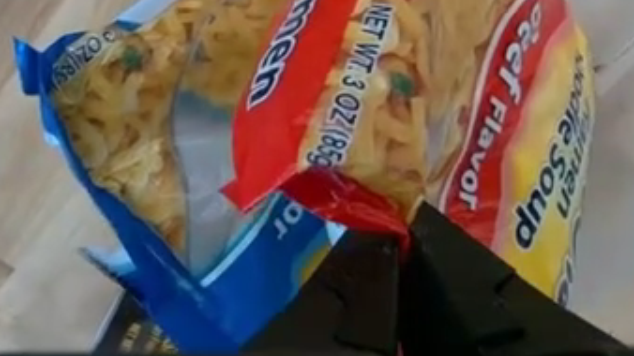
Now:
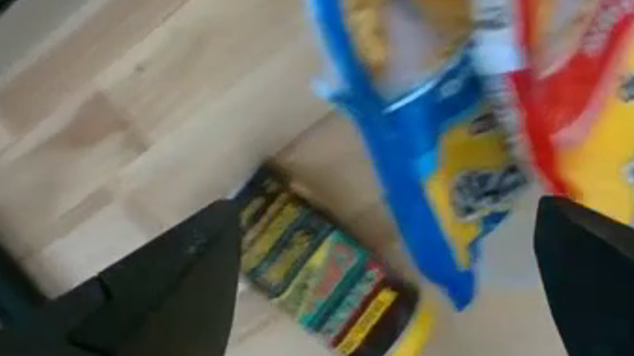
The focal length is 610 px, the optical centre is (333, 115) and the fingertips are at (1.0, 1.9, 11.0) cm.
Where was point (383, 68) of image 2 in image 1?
[184, 224]
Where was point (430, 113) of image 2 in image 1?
[270, 255]
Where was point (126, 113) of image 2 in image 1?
out of view
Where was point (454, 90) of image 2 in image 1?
[298, 213]
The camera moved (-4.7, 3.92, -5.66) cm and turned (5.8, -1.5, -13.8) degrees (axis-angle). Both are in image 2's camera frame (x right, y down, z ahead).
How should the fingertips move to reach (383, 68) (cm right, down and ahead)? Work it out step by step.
Match in image 1: (184, 224)
Lens distortion: small
Corrected for the turn = (184, 224) rotated by (-5.8, 1.5, 13.8) degrees = (168, 250)
Parallax in x = 168 − 383 = -215 px
Pixels from centre = 168 − 333 = -165 px
Depth = (focal length × move right − pixels from centre × move ahead) / parallax = (610 × (-4.7) − (-165) × (-5.66)) / (-215) = (-2867 − 933.9) / (-215) = -3800.9 / (-215) = 17.7 cm
Right of the camera = (x − centre x) × depth / focal length = (383 − 333) × 17.7 / 610 = 1.5 cm
Down from the camera = (y − centre y) × depth / focal length = (68 − 115) × 17.7 / 610 = -1.4 cm
Offset = (right, down, depth) − fingertips = (1.5, -1.4, 17.7) − (1.0, 1.9, 11.0) = (0.5, -3.3, 6.7) cm
Between the fingers? no
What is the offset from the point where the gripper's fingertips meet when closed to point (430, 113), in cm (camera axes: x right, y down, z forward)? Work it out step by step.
Match in image 1: (270, 255)
Lens distortion: small
Corrected for the turn = (270, 255) rotated by (-5.8, 1.5, 13.8) degrees = (245, 303)
Parallax in y = 303 − 113 = 190 px
Pixels from centre = 303 − 115 = 188 px
Depth = (focal length × move down − pixels from centre × move ahead) / parallax = (610 × 3.92 − 188 × (-5.66)) / 190 = (2391.2 − (-1064.08)) / 190 = 3455.28 / 190 = 18.2 cm
Right of the camera = (x − centre x) × depth / focal length = (430 − 333) × 18.2 / 610 = 2.9 cm
Down from the camera = (y − centre y) × depth / focal length = (113 − 115) × 18.2 / 610 = -0.1 cm
Offset = (right, down, depth) − fingertips = (2.9, -0.1, 18.2) − (1.0, 1.9, 11.0) = (1.9, -2.0, 7.2) cm
Between the fingers? no
